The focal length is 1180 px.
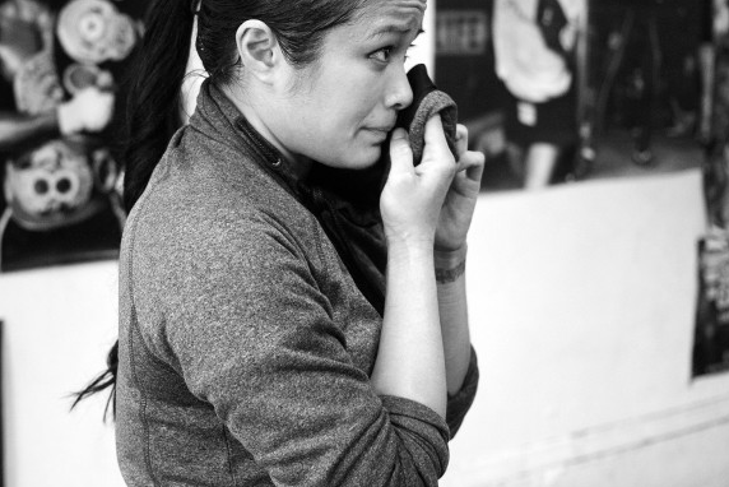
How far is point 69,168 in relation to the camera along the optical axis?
230cm

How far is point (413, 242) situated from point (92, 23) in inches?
48.4

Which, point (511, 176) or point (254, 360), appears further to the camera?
point (511, 176)

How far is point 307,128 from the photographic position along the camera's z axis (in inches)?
51.1

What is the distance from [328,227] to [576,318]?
202 cm

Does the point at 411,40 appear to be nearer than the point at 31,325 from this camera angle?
Yes

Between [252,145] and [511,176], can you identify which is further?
[511,176]

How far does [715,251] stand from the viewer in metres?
3.60

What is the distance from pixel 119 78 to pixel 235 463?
126 centimetres

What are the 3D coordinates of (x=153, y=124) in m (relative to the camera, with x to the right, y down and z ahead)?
(-0.26, -0.15, 1.46)

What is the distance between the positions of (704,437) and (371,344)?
2.66 m

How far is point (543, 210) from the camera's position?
3.14m

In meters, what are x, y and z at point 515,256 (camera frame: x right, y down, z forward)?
(0.39, 0.03, 3.11)

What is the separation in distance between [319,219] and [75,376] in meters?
1.18

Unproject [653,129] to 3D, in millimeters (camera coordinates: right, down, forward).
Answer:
(811, -322, 3339)

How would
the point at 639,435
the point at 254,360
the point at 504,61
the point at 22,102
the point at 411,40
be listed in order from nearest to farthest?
the point at 254,360
the point at 411,40
the point at 22,102
the point at 504,61
the point at 639,435

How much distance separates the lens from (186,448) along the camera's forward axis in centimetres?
126

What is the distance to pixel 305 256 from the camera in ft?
4.04

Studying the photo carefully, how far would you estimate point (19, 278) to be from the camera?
7.51 feet

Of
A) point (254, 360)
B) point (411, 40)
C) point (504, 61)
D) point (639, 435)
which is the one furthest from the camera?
point (639, 435)

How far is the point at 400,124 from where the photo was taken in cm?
135

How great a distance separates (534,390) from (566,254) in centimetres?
38

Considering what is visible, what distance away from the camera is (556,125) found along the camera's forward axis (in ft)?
10.2
